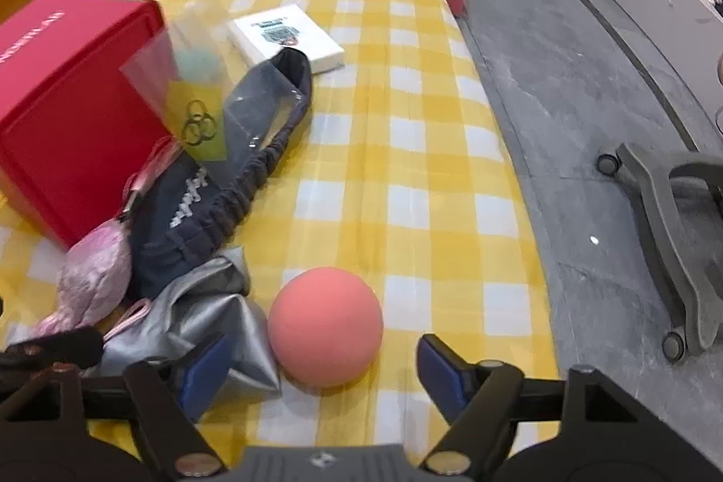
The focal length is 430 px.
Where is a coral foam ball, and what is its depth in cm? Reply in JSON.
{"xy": [325, 326], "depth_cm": 17.3}
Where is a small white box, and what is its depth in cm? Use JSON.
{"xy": [285, 36], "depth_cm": 33.0}
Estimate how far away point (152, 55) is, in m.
0.201
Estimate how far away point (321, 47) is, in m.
0.319
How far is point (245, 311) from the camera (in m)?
0.191
